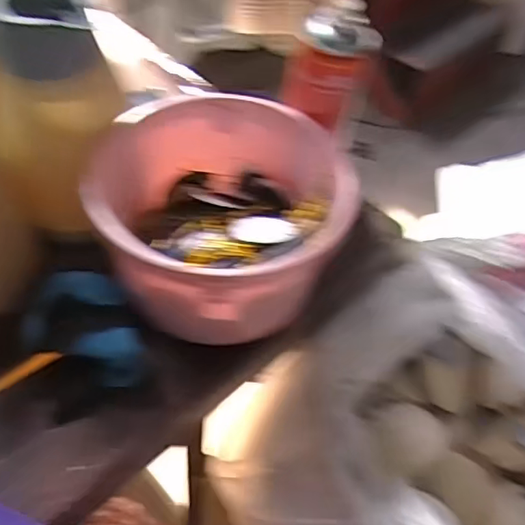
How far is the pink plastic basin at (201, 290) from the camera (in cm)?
50.7
